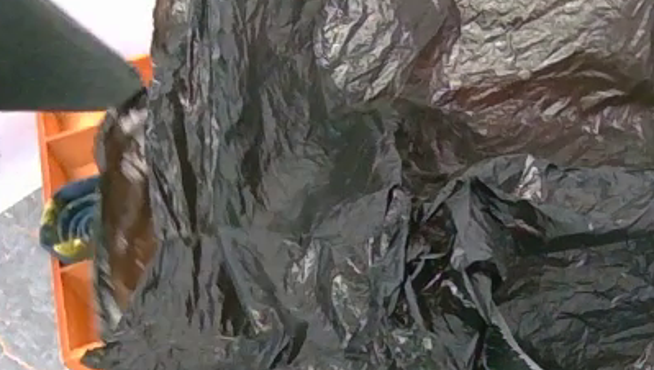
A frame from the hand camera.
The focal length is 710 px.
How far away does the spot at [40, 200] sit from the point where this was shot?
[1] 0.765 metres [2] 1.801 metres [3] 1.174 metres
[1] 0.765 metres
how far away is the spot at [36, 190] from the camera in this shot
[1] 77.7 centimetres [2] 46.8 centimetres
[1] 77.7 centimetres
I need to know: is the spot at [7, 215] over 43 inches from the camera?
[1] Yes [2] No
[2] No
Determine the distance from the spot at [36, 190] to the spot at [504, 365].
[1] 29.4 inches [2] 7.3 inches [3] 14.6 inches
[1] 29.4 inches
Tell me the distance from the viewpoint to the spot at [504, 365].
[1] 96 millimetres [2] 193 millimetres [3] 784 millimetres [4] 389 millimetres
[1] 96 millimetres
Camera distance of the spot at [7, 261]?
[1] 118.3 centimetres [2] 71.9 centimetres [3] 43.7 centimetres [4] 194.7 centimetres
[2] 71.9 centimetres
